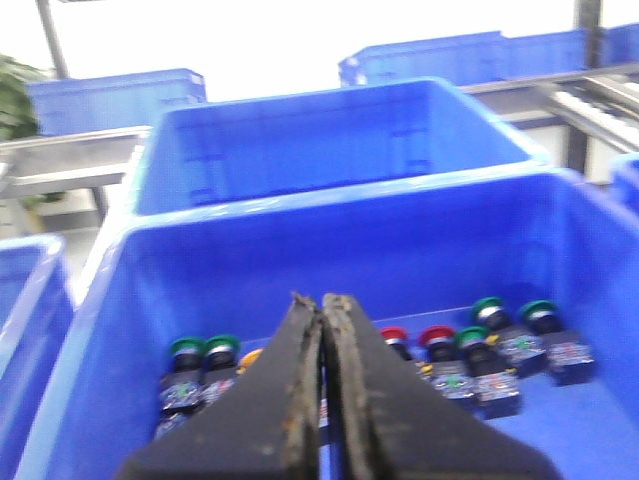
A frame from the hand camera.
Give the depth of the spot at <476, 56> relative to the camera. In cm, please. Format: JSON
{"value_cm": 150.2}

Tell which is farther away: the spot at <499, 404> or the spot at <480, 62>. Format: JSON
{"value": "spot at <480, 62>"}

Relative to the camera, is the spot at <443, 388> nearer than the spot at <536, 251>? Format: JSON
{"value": true}

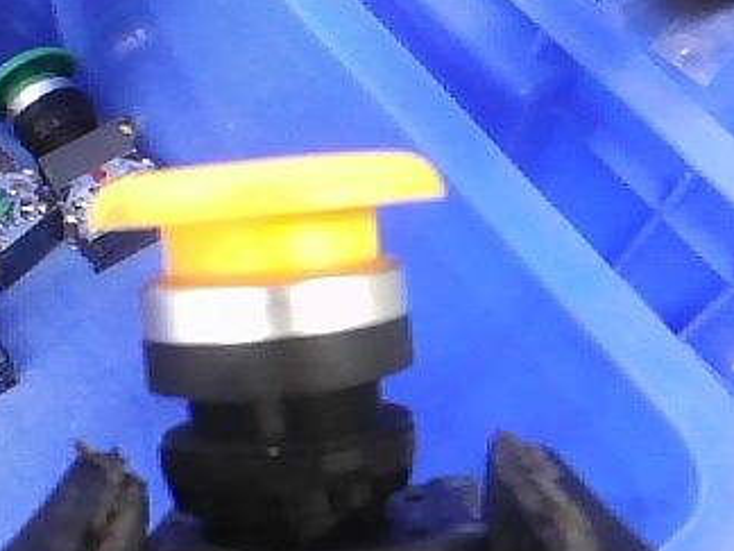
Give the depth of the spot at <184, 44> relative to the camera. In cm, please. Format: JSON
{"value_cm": 33.1}

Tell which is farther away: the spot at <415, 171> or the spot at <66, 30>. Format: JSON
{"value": "spot at <66, 30>"}

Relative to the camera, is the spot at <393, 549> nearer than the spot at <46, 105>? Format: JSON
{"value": true}

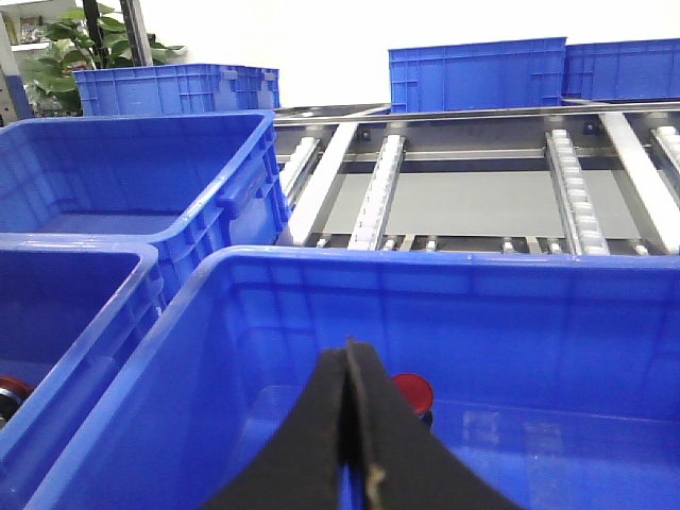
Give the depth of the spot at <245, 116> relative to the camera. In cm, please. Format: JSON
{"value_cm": 72.3}

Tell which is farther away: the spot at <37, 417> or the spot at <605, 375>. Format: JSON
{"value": "spot at <605, 375>"}

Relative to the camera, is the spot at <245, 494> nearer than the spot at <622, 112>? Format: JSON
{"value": true}

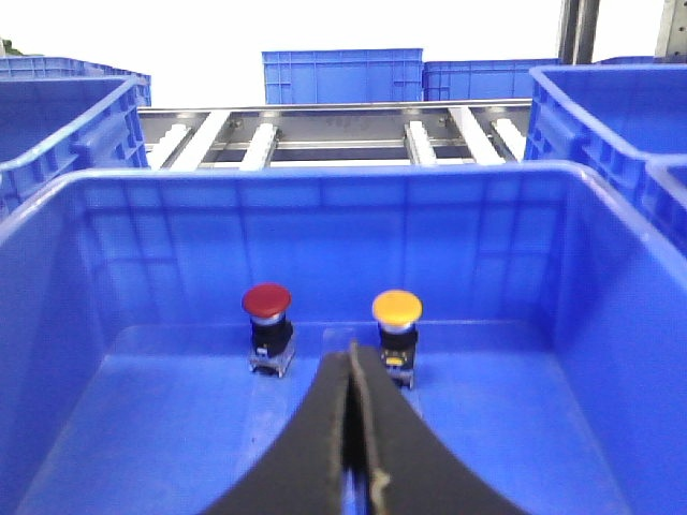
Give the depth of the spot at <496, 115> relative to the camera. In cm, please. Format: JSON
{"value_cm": 108.6}

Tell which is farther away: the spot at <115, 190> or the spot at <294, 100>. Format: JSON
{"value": "spot at <294, 100>"}

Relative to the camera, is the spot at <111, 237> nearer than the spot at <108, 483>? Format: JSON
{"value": false}

